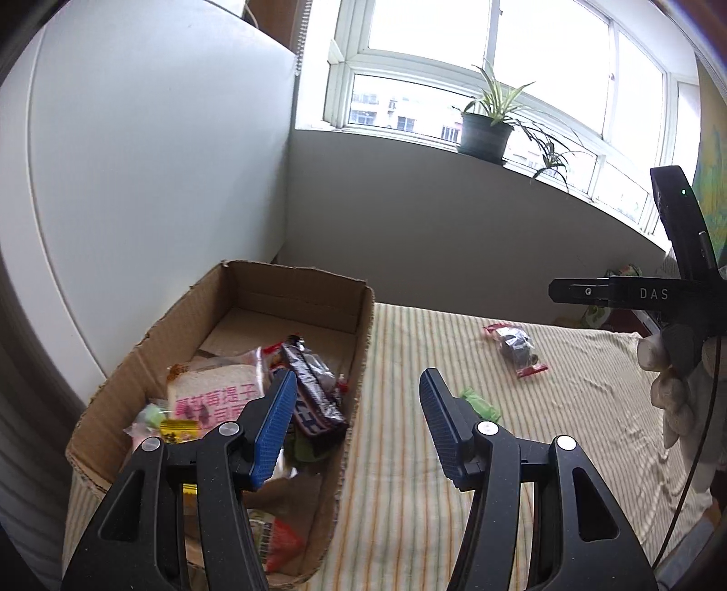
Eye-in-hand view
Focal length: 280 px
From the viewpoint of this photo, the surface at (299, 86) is 20.5 in away.
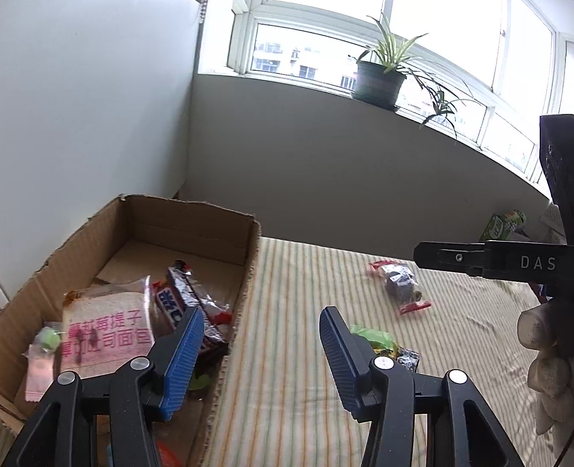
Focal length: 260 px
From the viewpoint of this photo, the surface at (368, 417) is 2.5 in away.
